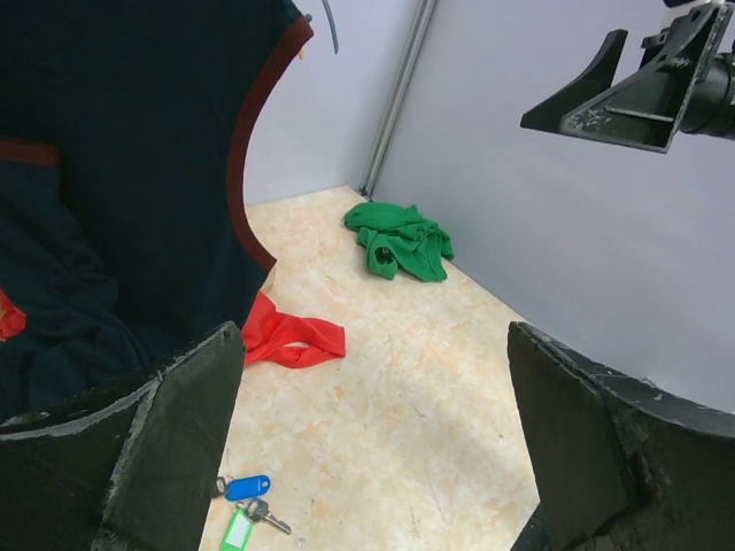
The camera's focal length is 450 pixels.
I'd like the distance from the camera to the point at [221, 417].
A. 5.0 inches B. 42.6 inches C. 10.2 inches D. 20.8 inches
A. 5.0 inches
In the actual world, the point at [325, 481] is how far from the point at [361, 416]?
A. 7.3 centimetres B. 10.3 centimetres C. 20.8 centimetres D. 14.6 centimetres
B. 10.3 centimetres
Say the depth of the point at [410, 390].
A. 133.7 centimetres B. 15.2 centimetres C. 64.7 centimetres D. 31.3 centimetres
C. 64.7 centimetres
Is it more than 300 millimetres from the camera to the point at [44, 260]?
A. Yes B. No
A. Yes
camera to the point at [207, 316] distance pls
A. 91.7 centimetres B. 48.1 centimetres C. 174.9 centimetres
B. 48.1 centimetres
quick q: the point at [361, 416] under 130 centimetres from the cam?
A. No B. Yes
B. Yes
